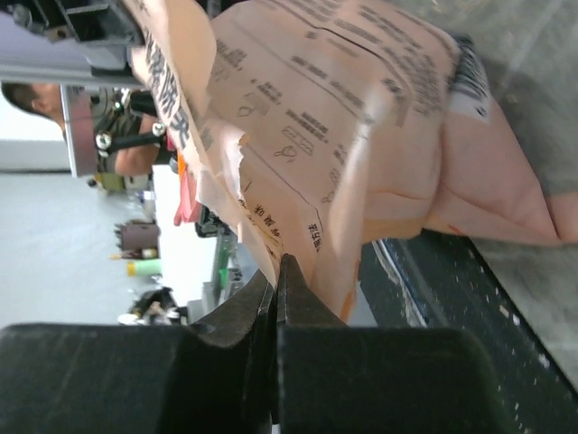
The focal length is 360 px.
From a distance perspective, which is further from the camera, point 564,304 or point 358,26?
point 358,26

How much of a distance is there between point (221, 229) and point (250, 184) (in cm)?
68.8

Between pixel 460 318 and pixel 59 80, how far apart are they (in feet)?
2.67

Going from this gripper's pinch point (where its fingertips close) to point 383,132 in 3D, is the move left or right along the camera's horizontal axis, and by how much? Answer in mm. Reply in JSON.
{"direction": "right", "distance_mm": 46}

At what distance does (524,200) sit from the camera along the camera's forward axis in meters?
0.16

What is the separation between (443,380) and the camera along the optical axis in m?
0.03

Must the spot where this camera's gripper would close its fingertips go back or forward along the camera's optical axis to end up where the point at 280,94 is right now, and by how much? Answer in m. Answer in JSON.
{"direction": "forward", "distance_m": 0.028}

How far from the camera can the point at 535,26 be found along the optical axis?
163 millimetres

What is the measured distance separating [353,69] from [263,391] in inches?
6.30

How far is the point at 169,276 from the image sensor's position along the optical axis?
2289mm

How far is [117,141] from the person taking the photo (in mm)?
1306

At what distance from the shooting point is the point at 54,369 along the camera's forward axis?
31 millimetres

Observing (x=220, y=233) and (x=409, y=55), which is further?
(x=220, y=233)

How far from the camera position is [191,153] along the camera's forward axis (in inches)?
5.18

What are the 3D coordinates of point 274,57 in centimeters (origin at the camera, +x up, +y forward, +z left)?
(8.3, 18.5, 1.1)

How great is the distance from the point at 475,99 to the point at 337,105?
0.07m

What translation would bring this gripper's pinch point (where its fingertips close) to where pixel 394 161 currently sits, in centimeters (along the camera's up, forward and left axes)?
(4.4, 1.8, -5.2)

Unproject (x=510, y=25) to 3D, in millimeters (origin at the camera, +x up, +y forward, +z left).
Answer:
(93, 173, -106)

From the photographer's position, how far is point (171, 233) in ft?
7.66

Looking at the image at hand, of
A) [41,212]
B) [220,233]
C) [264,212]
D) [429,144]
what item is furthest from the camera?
[41,212]

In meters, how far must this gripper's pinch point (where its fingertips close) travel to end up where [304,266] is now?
0.01

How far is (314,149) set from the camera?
16.8 centimetres

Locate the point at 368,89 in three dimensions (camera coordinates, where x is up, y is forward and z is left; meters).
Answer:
(0.062, 0.175, -0.036)

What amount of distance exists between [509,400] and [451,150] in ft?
0.44

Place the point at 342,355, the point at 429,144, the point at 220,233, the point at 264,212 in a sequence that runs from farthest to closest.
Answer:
the point at 220,233
the point at 429,144
the point at 264,212
the point at 342,355

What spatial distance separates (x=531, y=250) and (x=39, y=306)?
106.10 inches
